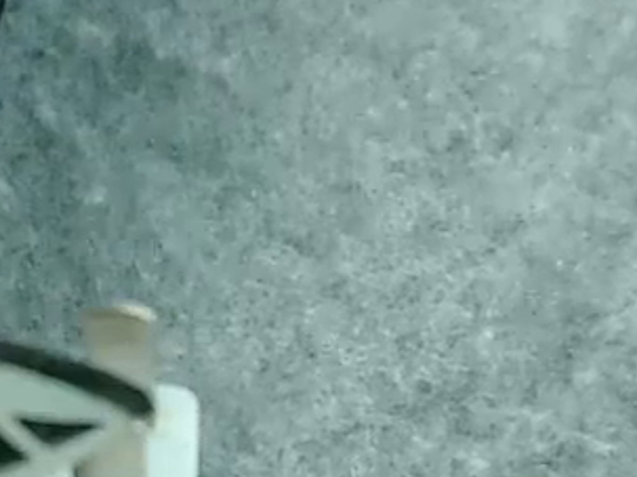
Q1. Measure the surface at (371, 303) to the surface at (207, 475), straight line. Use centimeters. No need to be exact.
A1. 5 centimeters

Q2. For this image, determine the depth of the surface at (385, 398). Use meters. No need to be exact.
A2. 0.20 meters

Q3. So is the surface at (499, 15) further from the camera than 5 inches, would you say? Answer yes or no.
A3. yes

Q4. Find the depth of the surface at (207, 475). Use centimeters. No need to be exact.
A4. 19 centimeters

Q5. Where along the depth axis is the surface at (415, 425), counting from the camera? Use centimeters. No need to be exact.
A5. 20 centimeters

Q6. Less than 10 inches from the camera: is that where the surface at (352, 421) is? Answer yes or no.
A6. yes

